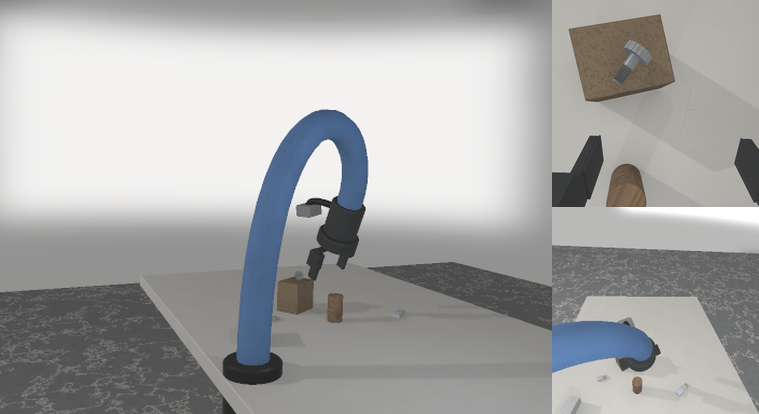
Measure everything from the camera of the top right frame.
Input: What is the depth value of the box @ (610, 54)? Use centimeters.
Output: 13.9 cm
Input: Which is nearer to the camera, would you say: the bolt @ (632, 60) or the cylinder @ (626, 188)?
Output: The bolt
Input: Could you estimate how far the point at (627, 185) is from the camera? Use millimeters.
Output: 150 mm
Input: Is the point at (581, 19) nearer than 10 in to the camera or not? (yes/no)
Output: Yes
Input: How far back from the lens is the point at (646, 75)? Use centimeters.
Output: 14.3 cm
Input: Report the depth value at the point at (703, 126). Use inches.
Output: 8.5 in
